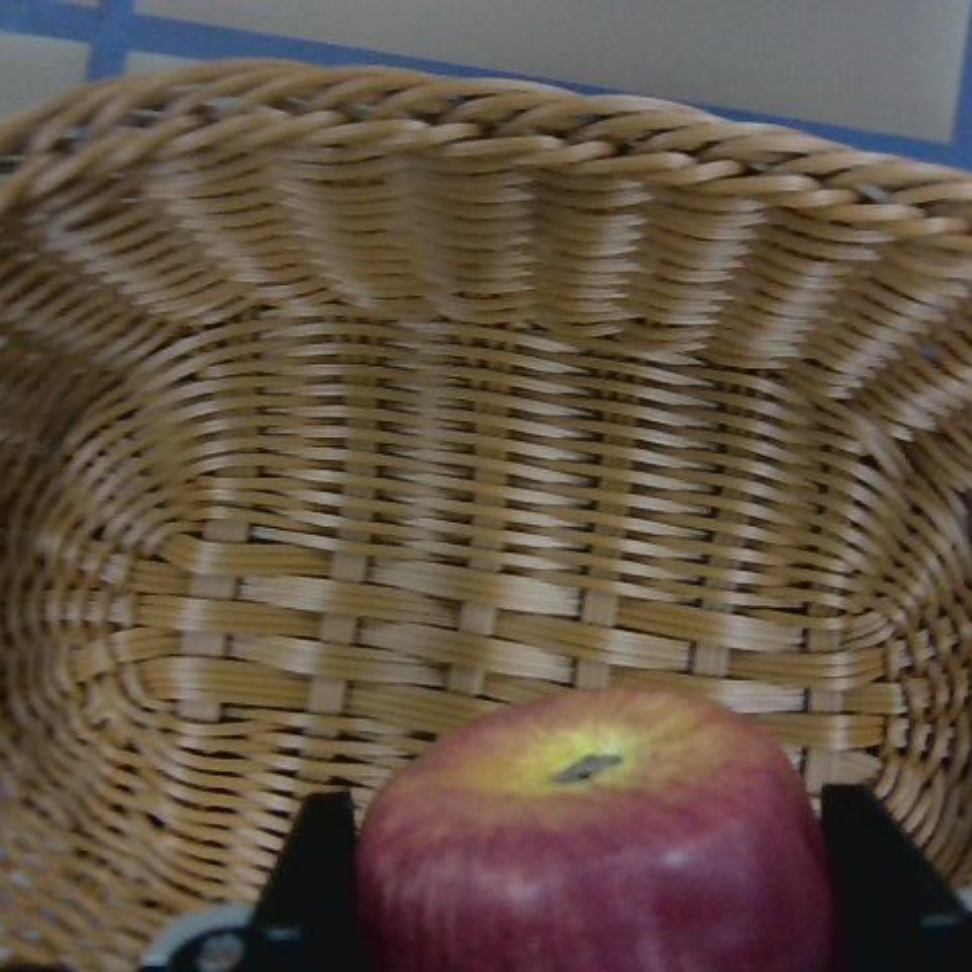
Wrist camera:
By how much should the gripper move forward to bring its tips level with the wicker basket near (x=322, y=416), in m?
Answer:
0.093
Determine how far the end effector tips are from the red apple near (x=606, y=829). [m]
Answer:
0.033
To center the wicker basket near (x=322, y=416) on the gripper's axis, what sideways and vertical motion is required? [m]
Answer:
0.062 left / 0.066 up
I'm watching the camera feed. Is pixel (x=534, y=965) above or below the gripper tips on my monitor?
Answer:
below
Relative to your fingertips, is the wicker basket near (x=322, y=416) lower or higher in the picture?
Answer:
higher
